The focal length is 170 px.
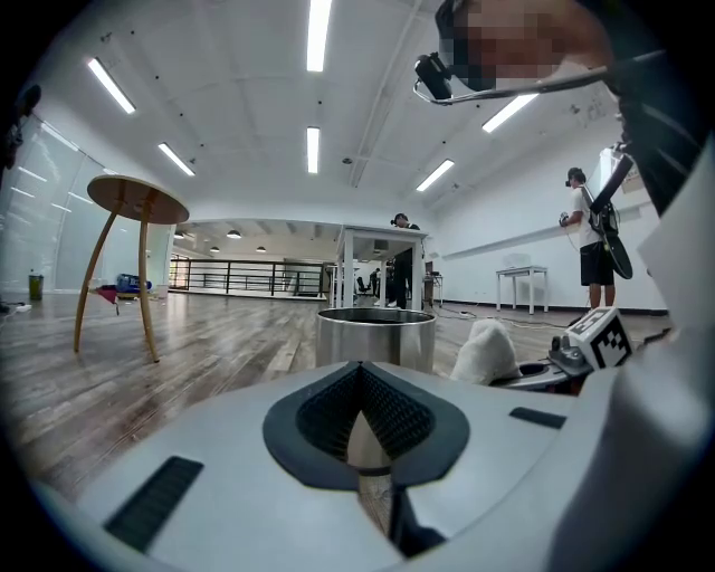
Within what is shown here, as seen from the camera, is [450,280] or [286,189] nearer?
[286,189]

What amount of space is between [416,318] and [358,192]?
5140 mm

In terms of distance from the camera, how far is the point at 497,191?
300.1cm

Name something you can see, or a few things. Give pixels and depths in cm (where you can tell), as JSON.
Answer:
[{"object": "person", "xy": [592, 240]}, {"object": "trash bin", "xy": [377, 336], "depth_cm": 23.4}]

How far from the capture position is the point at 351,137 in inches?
118.21

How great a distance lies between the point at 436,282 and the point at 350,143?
436.6 centimetres

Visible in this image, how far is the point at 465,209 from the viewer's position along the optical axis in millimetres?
4070

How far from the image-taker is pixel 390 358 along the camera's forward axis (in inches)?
9.22

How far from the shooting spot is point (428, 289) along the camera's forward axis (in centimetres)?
540.8

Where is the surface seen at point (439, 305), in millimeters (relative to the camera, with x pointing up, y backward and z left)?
(-570, -4125, -2101)

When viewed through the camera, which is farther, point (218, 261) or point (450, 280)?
point (450, 280)

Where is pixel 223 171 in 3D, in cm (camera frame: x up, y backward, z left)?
(327.9, -361.8, 392.2)

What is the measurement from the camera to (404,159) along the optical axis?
3.459 metres

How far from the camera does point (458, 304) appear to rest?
4.370 meters

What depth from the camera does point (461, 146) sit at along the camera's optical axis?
2.706m

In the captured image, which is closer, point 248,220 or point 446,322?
point 446,322

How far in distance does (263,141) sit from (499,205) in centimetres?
562.9

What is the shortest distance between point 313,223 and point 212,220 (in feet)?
9.669
